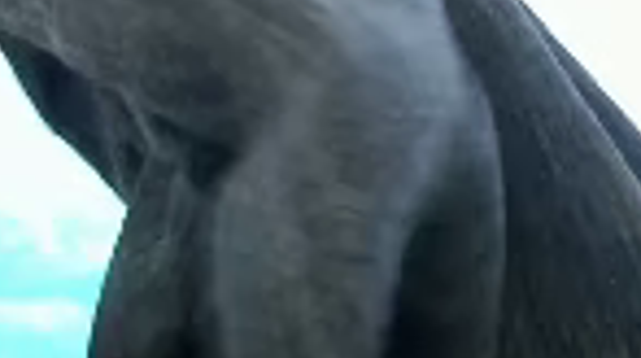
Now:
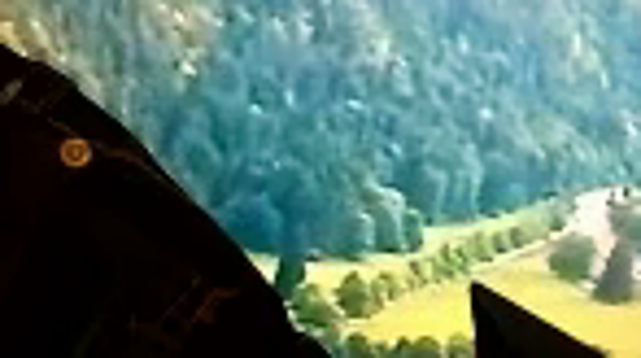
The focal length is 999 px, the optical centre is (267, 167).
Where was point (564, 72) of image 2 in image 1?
out of view
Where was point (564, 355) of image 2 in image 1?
on the gripper
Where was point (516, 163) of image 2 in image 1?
out of view
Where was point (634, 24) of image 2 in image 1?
out of view
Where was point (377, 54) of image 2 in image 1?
out of view
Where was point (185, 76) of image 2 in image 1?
out of view
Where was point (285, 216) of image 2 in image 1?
out of view
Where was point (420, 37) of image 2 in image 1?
out of view
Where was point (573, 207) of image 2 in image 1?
out of view
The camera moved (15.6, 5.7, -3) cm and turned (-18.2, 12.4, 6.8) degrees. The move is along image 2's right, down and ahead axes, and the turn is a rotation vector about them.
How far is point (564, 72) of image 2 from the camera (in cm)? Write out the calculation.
Match in image 1: out of view, so can't triangulate
Depth by eye ≈ 27.7 cm
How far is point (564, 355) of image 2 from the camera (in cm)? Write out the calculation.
Match in image 1: it moves with the camera, so can't triangulate
Depth by eye ≈ 13.9 cm
